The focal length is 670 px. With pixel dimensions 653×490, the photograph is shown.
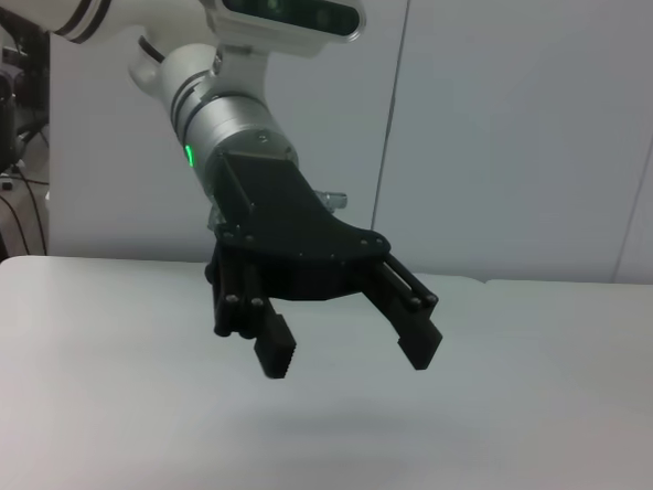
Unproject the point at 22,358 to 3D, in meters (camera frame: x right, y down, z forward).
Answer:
(-0.251, 0.093, 0.561)

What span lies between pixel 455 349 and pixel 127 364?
317 mm

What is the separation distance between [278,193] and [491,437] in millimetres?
301

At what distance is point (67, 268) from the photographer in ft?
2.481

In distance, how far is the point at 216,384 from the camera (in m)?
0.553

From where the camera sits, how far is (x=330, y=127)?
83.9 centimetres

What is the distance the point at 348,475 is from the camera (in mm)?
457

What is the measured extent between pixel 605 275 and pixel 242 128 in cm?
78.1

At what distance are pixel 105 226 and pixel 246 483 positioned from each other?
1.565ft

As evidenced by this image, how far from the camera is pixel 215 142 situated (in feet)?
1.203

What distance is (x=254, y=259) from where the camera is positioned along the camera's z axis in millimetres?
294

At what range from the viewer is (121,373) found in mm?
554

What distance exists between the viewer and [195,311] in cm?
68.6

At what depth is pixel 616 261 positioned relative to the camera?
3.241ft

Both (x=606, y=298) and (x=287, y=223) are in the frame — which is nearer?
(x=287, y=223)

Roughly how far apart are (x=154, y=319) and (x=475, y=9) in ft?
1.728

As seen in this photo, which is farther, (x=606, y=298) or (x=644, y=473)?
(x=606, y=298)

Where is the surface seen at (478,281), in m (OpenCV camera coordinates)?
(0.205, 0.050, 0.903)

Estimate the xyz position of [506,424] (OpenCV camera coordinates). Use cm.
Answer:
(14.7, 14.6, 54.9)

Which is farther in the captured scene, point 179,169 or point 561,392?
point 179,169

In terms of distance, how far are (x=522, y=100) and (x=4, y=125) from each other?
1.107 metres

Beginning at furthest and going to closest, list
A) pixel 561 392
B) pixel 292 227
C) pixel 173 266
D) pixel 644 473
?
pixel 173 266 → pixel 561 392 → pixel 644 473 → pixel 292 227

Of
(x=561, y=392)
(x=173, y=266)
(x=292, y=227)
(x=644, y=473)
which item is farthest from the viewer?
(x=173, y=266)
